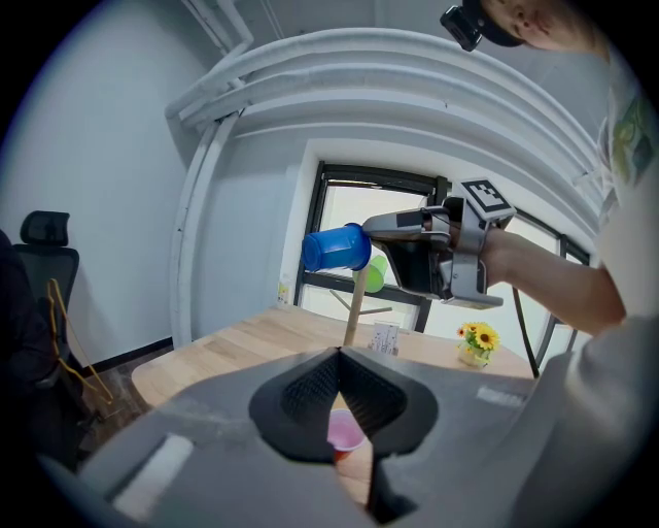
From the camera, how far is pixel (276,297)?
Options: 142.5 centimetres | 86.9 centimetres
86.9 centimetres
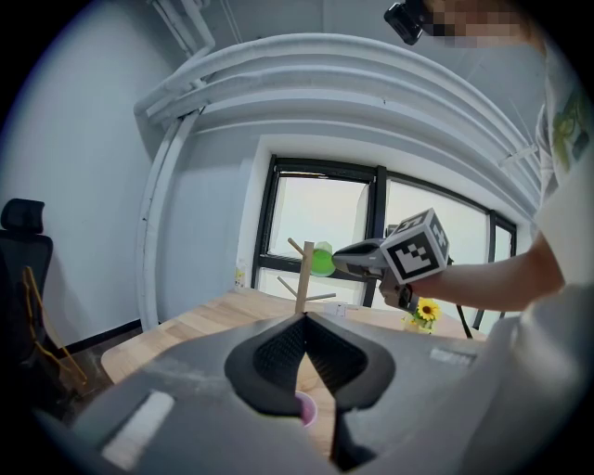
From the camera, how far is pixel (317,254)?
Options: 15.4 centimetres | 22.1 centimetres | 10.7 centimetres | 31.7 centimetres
31.7 centimetres
